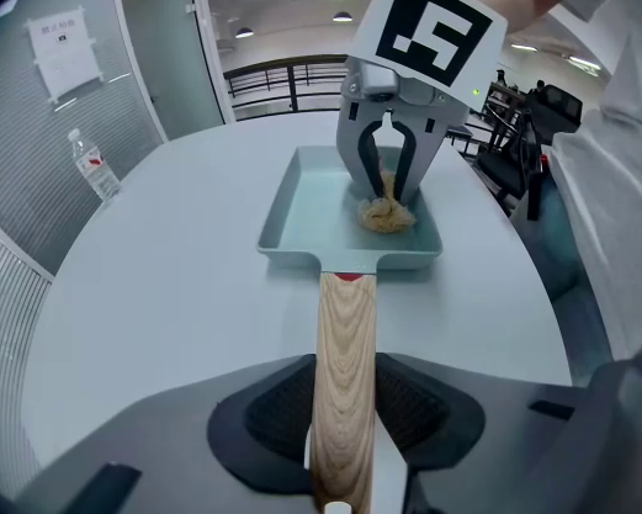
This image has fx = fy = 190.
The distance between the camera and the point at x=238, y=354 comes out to 12.5 centimetres.
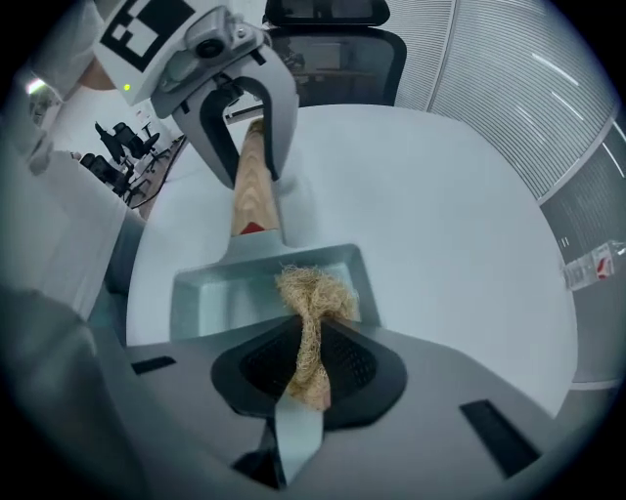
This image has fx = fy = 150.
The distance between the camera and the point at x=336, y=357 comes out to 8.0 centimetres.
